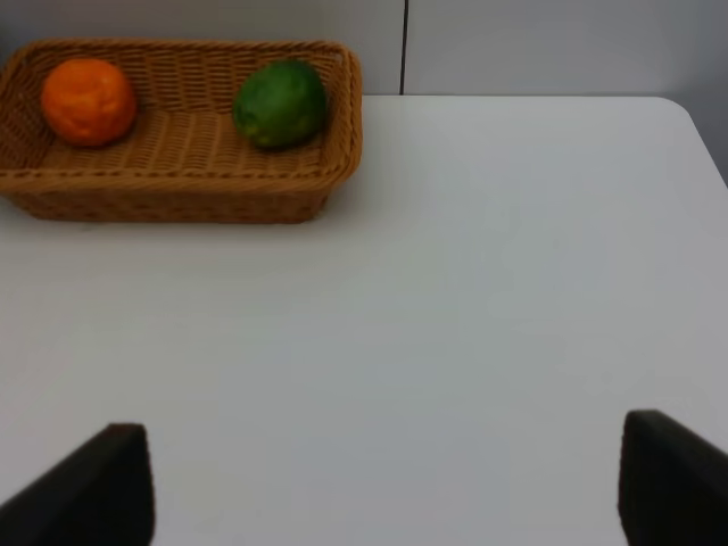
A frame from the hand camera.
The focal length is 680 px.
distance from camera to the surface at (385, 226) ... 577 mm.
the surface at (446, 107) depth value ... 712 mm.
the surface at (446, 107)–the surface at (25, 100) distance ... 398 mm.
